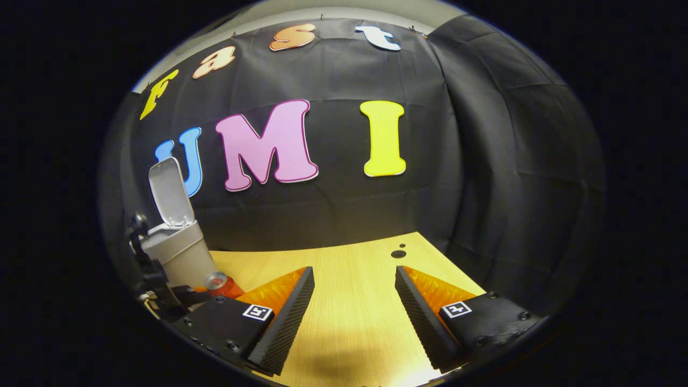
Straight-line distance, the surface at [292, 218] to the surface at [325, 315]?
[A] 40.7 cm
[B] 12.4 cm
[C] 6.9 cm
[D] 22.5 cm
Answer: A
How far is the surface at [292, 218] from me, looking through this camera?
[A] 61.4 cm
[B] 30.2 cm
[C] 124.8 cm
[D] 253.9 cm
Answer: A
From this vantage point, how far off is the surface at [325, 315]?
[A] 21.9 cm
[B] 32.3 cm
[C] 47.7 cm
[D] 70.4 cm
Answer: B
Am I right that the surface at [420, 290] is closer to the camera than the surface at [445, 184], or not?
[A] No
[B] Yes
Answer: B
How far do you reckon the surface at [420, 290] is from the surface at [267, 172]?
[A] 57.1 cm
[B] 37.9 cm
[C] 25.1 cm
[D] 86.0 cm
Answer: A
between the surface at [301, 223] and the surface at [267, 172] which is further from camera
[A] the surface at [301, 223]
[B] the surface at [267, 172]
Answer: A
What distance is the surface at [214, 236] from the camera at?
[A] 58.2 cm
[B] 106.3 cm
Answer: A
